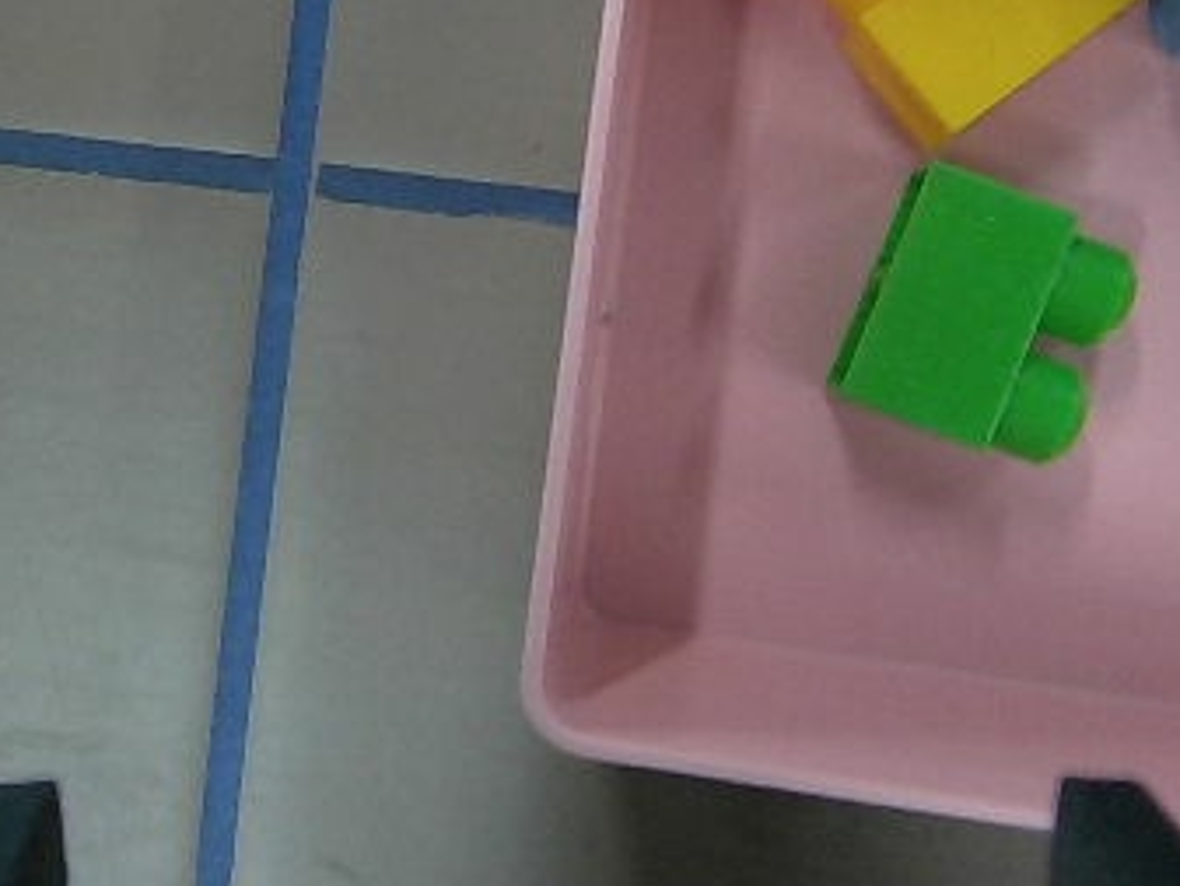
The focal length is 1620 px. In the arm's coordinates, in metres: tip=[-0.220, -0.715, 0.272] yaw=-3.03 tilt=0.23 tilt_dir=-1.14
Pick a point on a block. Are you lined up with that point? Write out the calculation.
Block: at (982, 271)
Going straight down, the gripper lands at: (578, 575)
Offset right in the picture ≈ 0.099 m
Offset up in the picture ≈ 0.068 m
Picture right, in the arm's axes = (cos(yaw), sin(yaw)) = (cos(-3.03), sin(-3.03)) = (-0.994, -0.111)
Picture up, in the arm's axes = (-sin(yaw), cos(yaw)) = (0.111, -0.994)
Move = offset right × picture right + offset up × picture up = 0.099 × (-0.994, -0.111) + 0.068 × (0.111, -0.994) = (-0.091, -0.079) m
Goal = tip + move = (-0.220, -0.715) + (-0.091, -0.079) = (-0.311, -0.794) m
Length of the move = √((-0.091)² + (-0.079)²) = 0.121 m
Lined up (within 0.02 m)? 0.121 ≥ 0.02, so no
